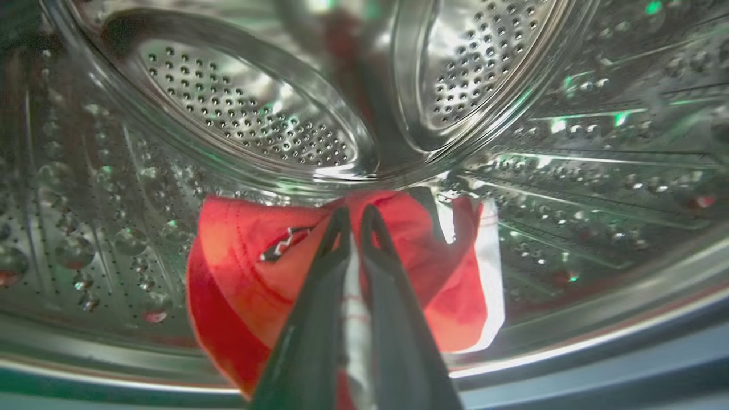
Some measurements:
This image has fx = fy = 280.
point [582, 351] camera range (centimeters): 15
point [646, 347] z distance from camera (centimeters): 13
camera depth of point [625, 380] (centimeters): 13
proximity winner point [593, 360] vs point [115, 383]: point [115, 383]
sensor-to-point [574, 372] distance (centimeters): 15
